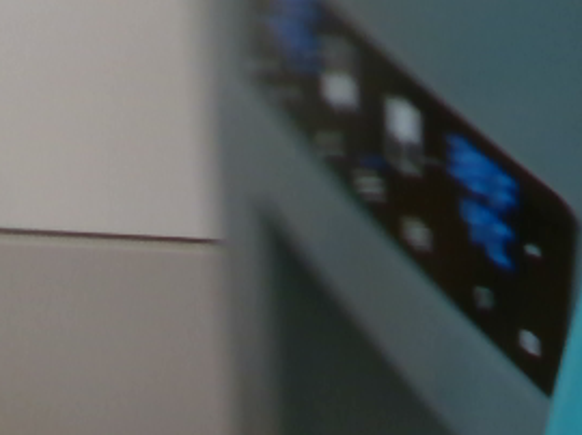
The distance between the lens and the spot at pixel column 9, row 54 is 48.0cm.
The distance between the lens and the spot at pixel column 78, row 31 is 47.1cm.
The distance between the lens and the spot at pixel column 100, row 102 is 48.8cm.
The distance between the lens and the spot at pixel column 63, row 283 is 53.9cm.
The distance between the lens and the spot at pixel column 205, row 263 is 52.6cm.
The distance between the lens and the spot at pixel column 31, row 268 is 53.6cm.
